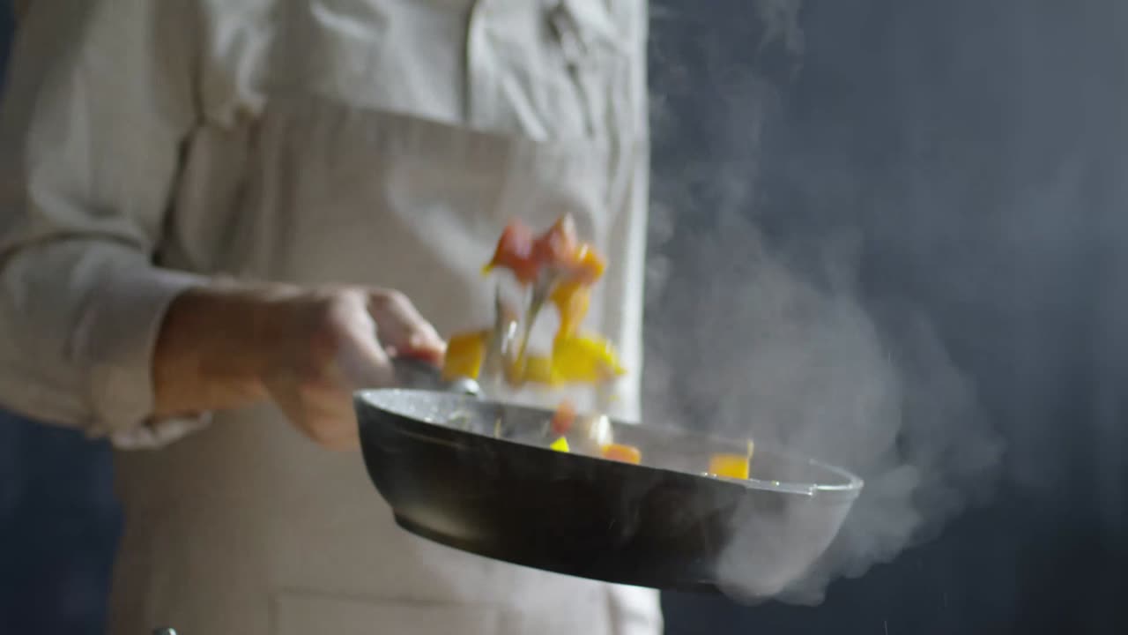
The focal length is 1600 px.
Is the width of the yellow bell pepper piece at (584,360) above 40 millimetres?
Answer: No
how big is the pan rim lengthwise
No need to be exact. Don't use digits.
Answer: Two hundred fifty-two millimetres
Please estimate the real-world length of the yellow bell pepper piece at (584,360), taking its longest visible dimension. No need to be exact. Don't use digits.
Answer: Forty-five millimetres
Does the yellow bell pepper piece at (584,360) or the frying pan sit farther from the camera?
Answer: The yellow bell pepper piece
